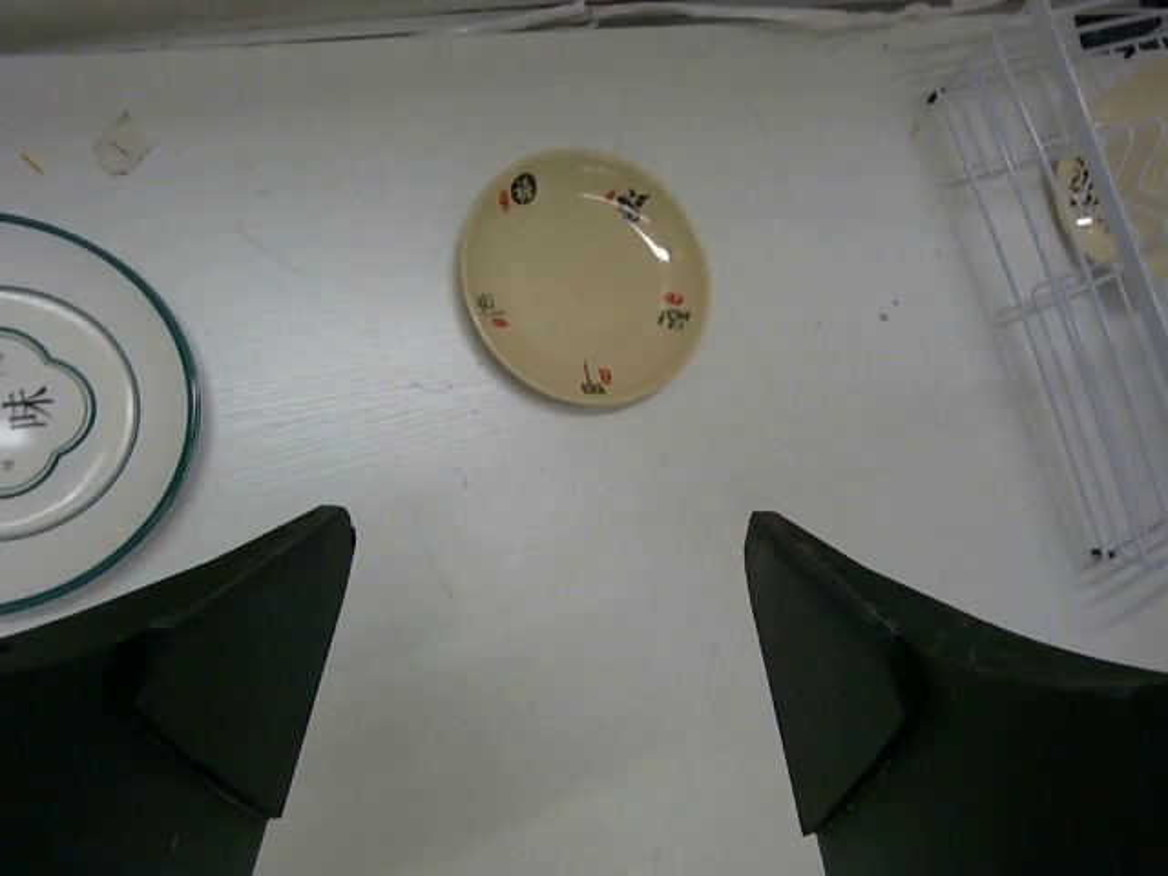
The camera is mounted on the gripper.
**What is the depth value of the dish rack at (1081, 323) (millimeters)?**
553mm

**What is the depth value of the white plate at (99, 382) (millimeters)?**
339mm

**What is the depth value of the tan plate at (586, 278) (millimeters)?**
423mm

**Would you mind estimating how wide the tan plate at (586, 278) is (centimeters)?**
15.0cm

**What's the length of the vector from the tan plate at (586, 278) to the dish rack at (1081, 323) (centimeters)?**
41.0cm

